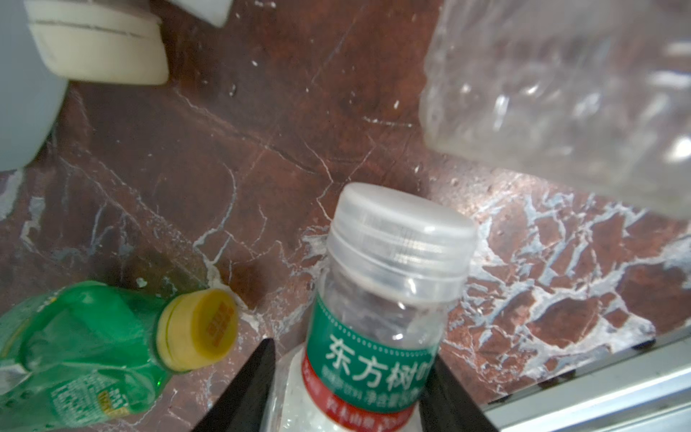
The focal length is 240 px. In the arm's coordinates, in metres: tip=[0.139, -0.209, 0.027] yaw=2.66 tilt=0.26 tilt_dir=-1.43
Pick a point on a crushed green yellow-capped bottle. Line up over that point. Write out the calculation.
Crushed green yellow-capped bottle: at (97, 344)
Going straight down, the gripper lands at: (349, 315)
Offset right in the picture ≈ -0.103 m
Offset up in the picture ≈ -0.001 m
Picture right, in the arm's axes = (cos(yaw), sin(yaw)) = (cos(2.66), sin(2.66)) = (-0.886, 0.463)
Picture up, in the arm's axes = (-sin(yaw), cos(yaw)) = (-0.463, -0.886)
Move = offset right × picture right + offset up × picture up = -0.103 × (-0.886, 0.463) + (-0.001) × (-0.463, -0.886) = (0.092, -0.047) m
Target = tip + move = (0.139, -0.209) + (0.092, -0.047) = (0.231, -0.256) m
Length of the move = √(0.092² + (-0.047)²) = 0.103 m
Lined up already (within 0.02 m)? 0.103 ≥ 0.02, so no
